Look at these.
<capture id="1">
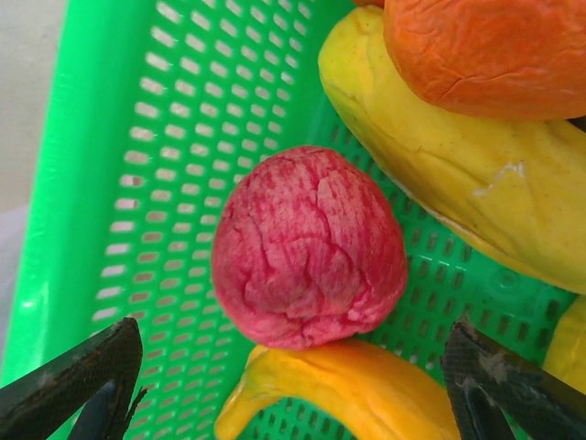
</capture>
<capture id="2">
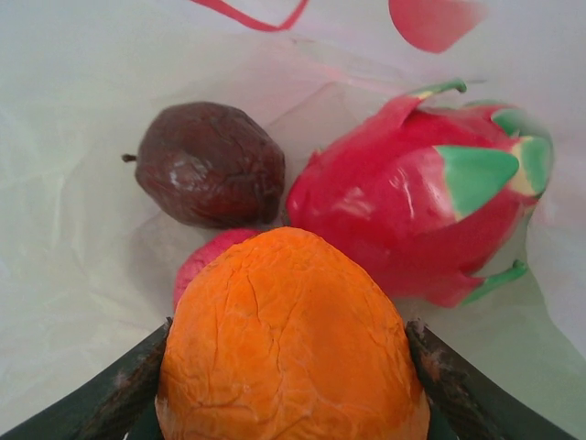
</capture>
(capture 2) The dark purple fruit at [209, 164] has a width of 8.0 cm.
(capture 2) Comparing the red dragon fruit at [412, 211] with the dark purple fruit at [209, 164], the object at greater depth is the dark purple fruit.
